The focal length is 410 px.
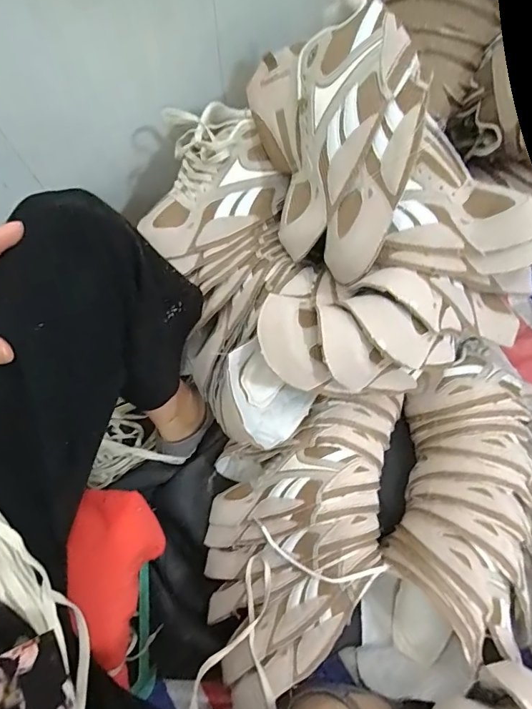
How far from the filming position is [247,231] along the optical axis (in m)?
0.552

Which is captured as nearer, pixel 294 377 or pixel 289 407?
pixel 294 377

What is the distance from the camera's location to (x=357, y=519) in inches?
19.66

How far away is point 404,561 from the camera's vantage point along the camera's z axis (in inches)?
19.78

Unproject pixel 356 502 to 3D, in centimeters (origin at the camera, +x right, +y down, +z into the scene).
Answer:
(11.3, 18.6, 50.0)

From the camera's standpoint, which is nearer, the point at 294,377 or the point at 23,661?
the point at 23,661

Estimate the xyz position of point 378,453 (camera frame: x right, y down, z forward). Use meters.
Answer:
(0.152, 0.135, 0.545)

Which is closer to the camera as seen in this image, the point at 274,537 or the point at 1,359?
the point at 1,359

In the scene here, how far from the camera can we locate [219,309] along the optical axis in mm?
536

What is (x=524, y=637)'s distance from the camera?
20.16 inches

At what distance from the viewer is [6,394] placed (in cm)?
29.9

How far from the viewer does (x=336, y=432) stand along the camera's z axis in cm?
52.5

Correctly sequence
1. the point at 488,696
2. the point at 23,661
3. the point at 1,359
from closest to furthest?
the point at 23,661 < the point at 1,359 < the point at 488,696

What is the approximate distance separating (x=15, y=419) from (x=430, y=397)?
49.2cm

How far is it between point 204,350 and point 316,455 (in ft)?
0.652

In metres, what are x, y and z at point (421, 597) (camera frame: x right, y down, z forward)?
(0.213, 0.333, 0.541)

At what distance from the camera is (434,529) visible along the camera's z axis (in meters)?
0.503

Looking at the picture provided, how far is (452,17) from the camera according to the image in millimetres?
512

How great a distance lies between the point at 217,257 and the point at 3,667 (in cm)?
45.7

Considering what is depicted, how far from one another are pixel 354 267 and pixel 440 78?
281mm

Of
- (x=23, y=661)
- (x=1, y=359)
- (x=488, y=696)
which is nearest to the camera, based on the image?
(x=23, y=661)

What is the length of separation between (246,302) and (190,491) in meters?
0.308

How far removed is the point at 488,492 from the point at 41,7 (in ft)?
2.443
